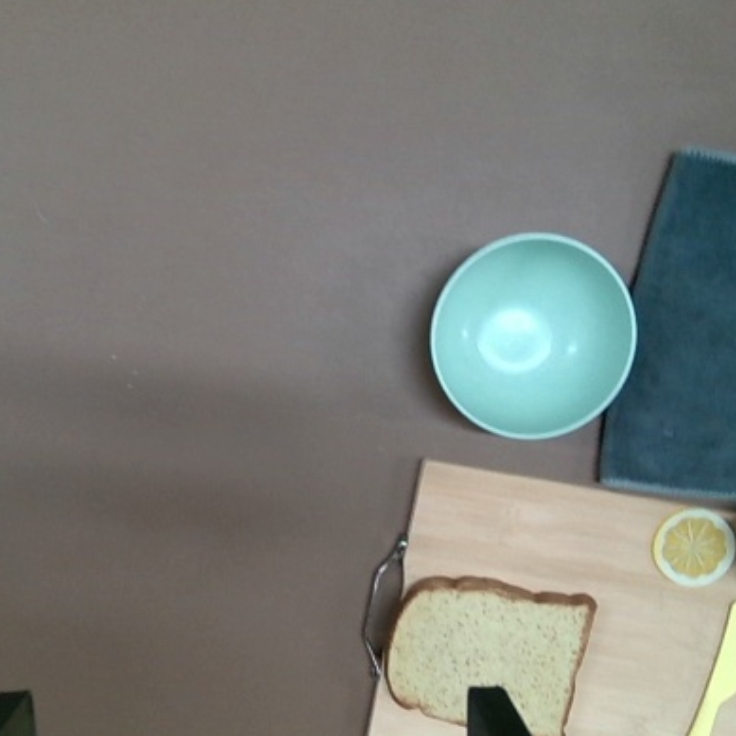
**Question:** Which sideways direction is toward the mint bowl located at column 534, row 324 for the gripper, left or right?
**Answer:** Right

**Question:** If someone slid the mint bowl located at column 534, row 324 over to the bread, would it travel up or down in the frame?
**Answer:** Down

**Question:** Give the sideways direction in the photo in which the bread must be moved to align with the gripper.
**Answer:** Left

